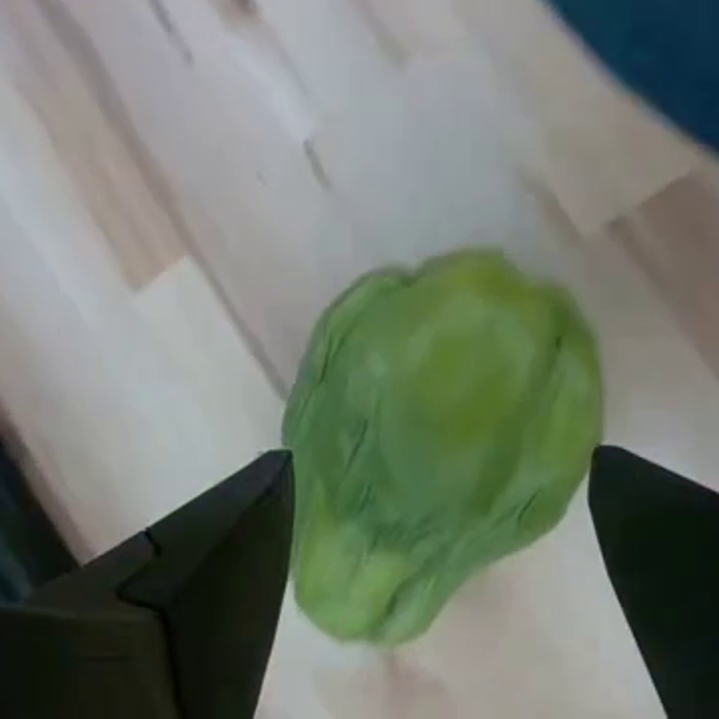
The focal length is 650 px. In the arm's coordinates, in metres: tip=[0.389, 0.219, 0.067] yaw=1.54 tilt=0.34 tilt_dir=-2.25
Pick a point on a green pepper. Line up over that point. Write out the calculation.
Green pepper: pixel (440, 428)
Spot straight below the gripper: (454, 456)
Gap right in the picture: about -0.003 m
Gap up in the picture: about 0.006 m
Picture right, in the arm's axes = (cos(yaw), sin(yaw)) = (cos(1.54), sin(1.54)) = (0.031, 1.000)
Picture up, in the arm's axes = (-sin(yaw), cos(yaw)) = (-1.000, 0.031)
Move = gap right * picture right + gap up * picture up = -0.003 * (0.031, 1.000) + 0.006 * (-1.000, 0.031) = (-0.006, -0.003) m
Goal = tip + move = (0.389, 0.219) + (-0.006, -0.003) = (0.383, 0.216) m
Distance to move = sqrt((-0.006)^2 + (-0.003)^2) = 0.007 m
Lined up before moving (within 0.02 m)? 0.007 < 0.02, so yes
